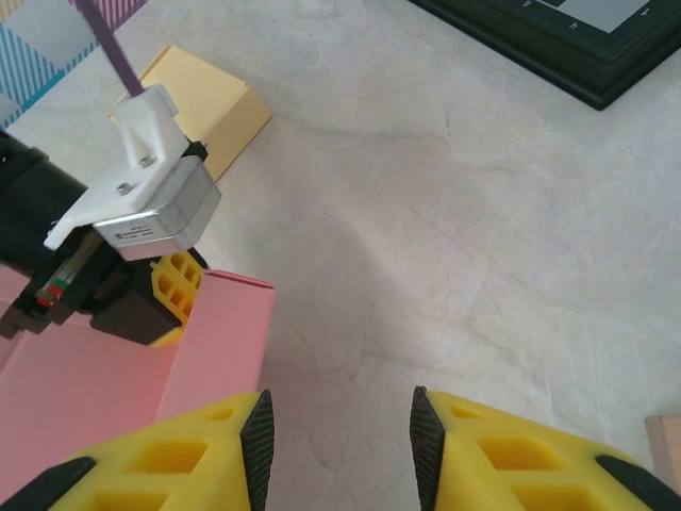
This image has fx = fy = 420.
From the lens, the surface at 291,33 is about 436 mm away.
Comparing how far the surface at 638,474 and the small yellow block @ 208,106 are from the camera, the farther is the small yellow block @ 208,106.
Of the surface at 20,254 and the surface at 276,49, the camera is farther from the surface at 276,49.
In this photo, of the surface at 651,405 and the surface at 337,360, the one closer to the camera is the surface at 651,405.
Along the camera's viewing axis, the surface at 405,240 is 293 mm out.
